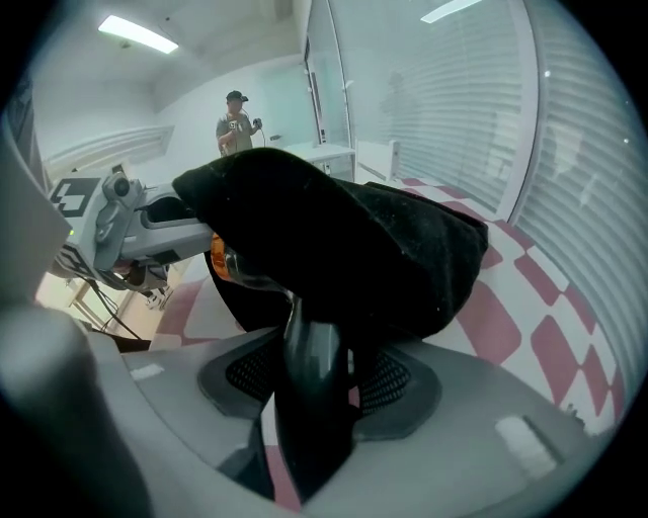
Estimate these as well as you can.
Need depth of the point at x=431, y=141 from the camera. (Unit: millimeters)

about 337 mm

How much distance separates the camera from the point at x=313, y=362? (Unit: millimeters)

about 65 mm

distance from camera to the hair dryer seen at x=303, y=333? (Unit: millimeters)

about 73 mm

What's the length of the vector from the point at x=313, y=362 to the hair dryer seen at x=303, y=333? (Unit: millimeters)

about 16 mm

